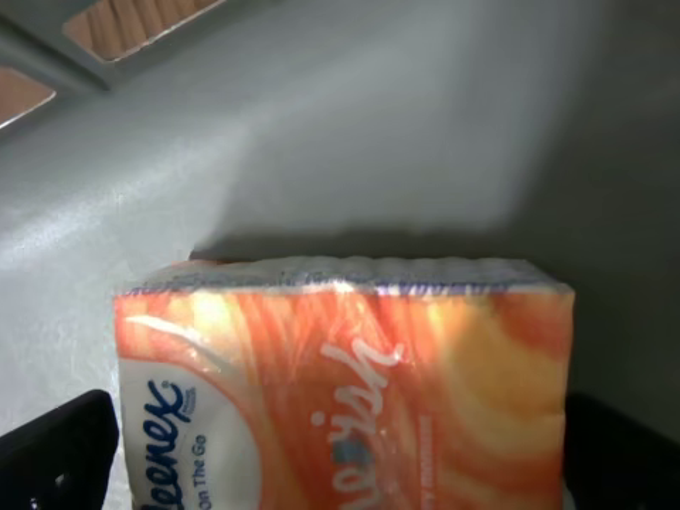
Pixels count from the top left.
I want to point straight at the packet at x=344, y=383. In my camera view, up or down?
up

